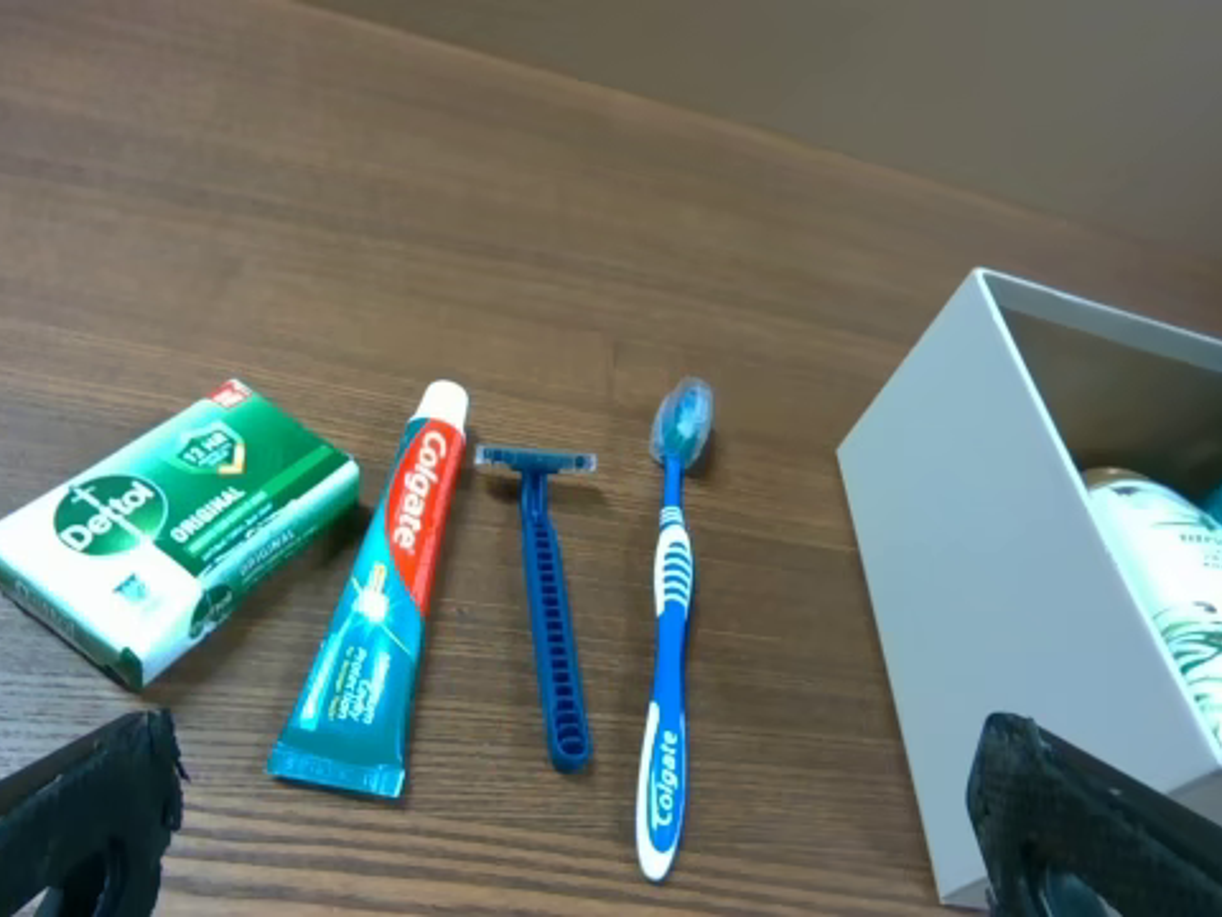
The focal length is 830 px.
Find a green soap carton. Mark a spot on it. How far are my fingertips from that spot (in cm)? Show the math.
Where the fingertips would meet: pixel (571, 753), depth ≈ 9.5 cm
Green soap carton: pixel (128, 559), depth ≈ 21.3 cm
Forward = object depth - fingertip depth = 21.3 - 9.5 = 11.8 cm
Right of the fingertips ≈ -11.6 cm
Down from the fingertips ≈ -0.8 cm
Straight-line distance = √(forward² + right² + down²) = √(11.8² + (-11.6)² + (-0.8)²) = 16.6 cm
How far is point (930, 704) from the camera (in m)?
0.268
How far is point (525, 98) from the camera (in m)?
0.528
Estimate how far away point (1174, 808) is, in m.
0.069
